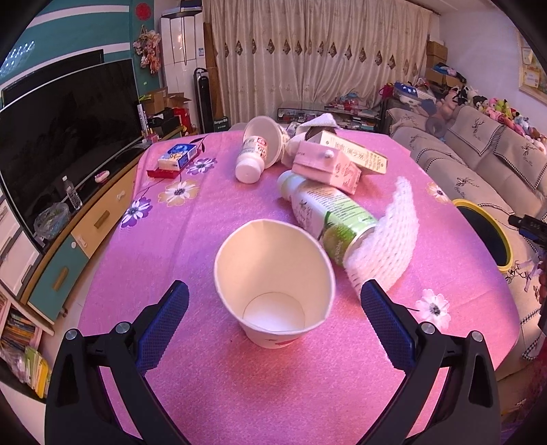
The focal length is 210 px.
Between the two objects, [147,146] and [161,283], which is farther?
[147,146]

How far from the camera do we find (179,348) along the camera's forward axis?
0.146m

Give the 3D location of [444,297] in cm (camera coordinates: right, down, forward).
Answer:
(19.6, 8.1, 16.7)

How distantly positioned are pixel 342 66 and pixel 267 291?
289.0 cm

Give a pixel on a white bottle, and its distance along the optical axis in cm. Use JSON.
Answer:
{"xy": [251, 161], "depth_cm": 30.2}

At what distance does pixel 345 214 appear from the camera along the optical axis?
0.616 feet

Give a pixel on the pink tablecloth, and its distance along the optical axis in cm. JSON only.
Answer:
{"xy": [204, 240], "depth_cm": 23.8}

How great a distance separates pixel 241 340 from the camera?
6.14 inches

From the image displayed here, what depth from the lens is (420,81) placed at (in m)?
1.670

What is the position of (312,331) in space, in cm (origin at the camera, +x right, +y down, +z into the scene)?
(3.5, 9.0, 16.1)

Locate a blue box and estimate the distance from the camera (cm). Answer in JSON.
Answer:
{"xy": [177, 155], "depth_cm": 35.5}

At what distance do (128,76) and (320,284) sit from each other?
84.31 inches

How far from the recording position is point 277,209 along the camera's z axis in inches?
10.92

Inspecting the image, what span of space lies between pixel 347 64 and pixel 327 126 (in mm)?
2606

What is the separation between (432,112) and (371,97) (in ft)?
3.018

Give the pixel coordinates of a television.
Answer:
(65,119)

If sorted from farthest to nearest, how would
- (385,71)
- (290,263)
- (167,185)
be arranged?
(385,71)
(167,185)
(290,263)

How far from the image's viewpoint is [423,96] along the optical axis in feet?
4.920

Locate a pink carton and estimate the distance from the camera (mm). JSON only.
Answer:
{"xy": [325, 167], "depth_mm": 200}

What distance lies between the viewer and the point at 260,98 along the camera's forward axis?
7.960 feet

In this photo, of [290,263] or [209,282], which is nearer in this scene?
[290,263]

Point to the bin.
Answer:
(485, 233)

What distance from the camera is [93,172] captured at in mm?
1132
